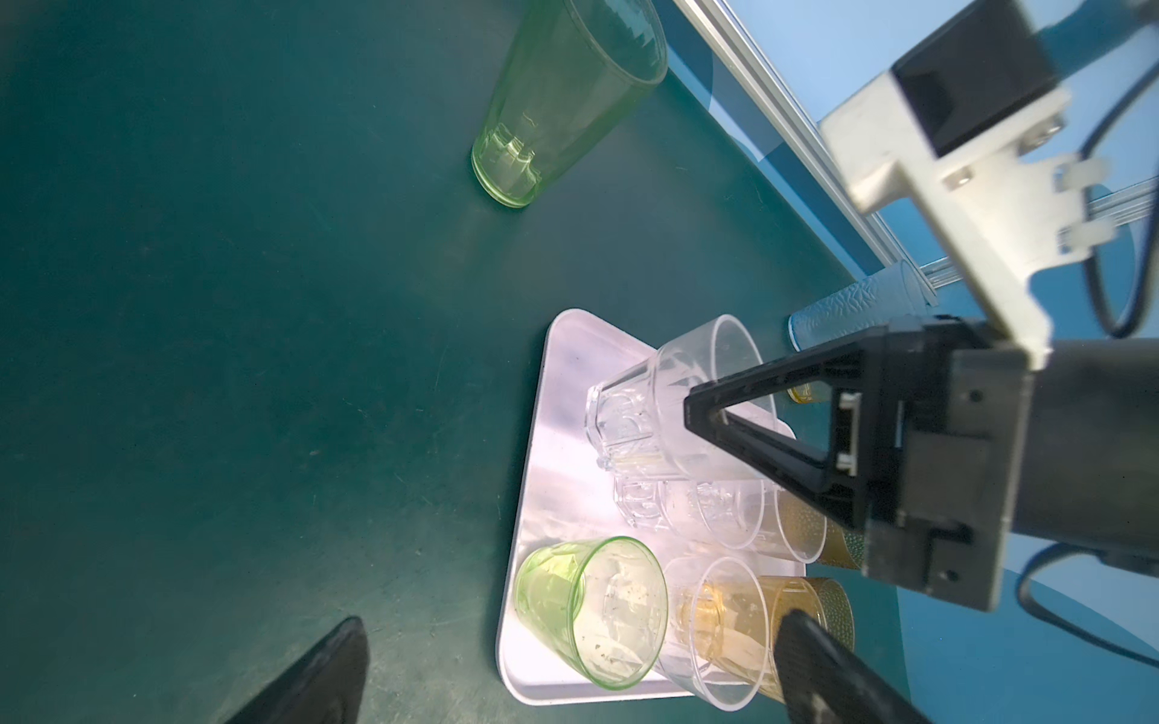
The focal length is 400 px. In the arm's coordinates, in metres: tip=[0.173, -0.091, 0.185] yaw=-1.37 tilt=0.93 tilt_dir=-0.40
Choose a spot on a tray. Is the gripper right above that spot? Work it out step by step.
Tray: pixel (565, 496)
Going straight down, the gripper lands at: (387, 548)
Error right in the picture ≈ 0.121 m
Error up in the picture ≈ 0.027 m
Picture right, in the arm's axes = (cos(yaw), sin(yaw)) = (cos(-1.37), sin(-1.37)) = (0.199, -0.980)
Picture up, in the arm's axes = (-sin(yaw), cos(yaw)) = (0.980, 0.199)
Move = error right × picture right + error up × picture up = 0.121 × (0.199, -0.980) + 0.027 × (0.980, 0.199) = (0.051, -0.113) m
Goal = tip + move = (0.173, -0.091) + (0.051, -0.113) = (0.224, -0.204) m
Length of the move = √(0.051² + (-0.113)²) = 0.124 m
Lined up (within 0.02 m)? 0.124 ≥ 0.02, so no
